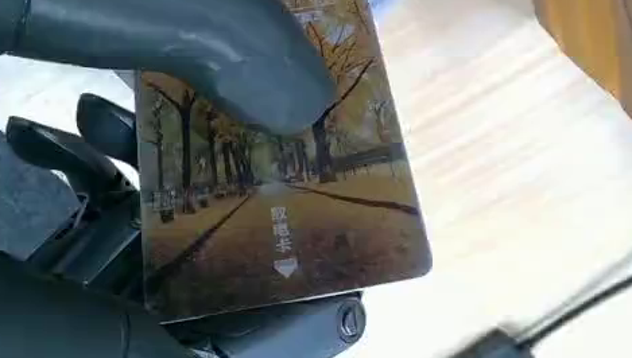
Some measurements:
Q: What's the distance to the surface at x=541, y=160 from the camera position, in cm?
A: 28.0 cm
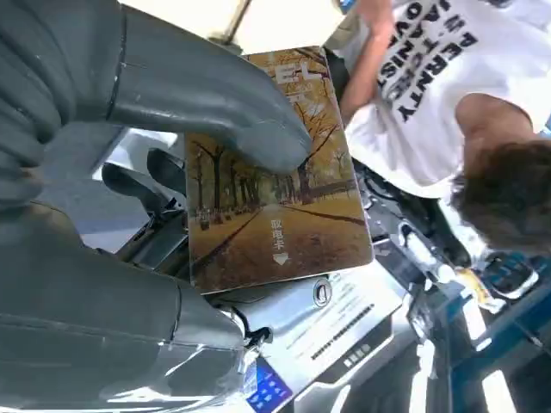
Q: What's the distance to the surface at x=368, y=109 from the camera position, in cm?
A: 90.6 cm
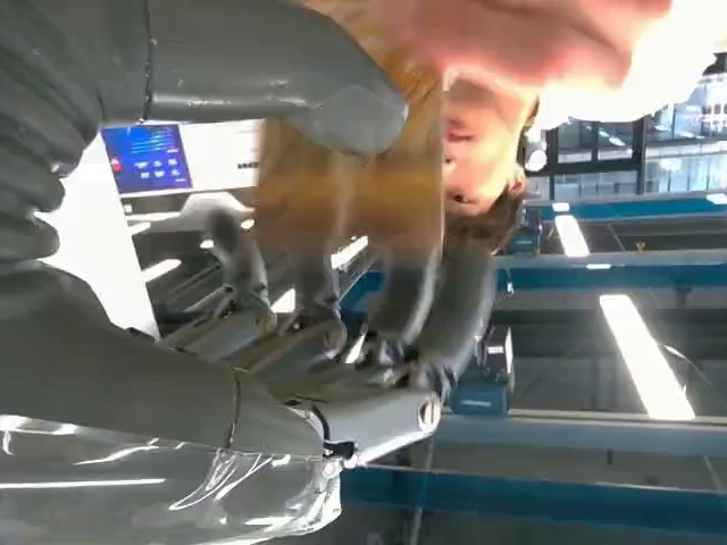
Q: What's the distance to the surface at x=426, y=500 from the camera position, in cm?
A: 210.7 cm
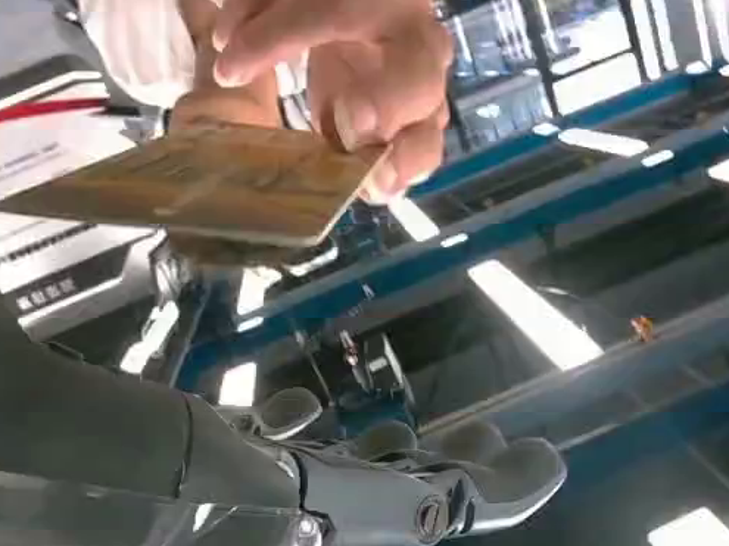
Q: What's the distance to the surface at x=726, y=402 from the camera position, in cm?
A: 219.1 cm
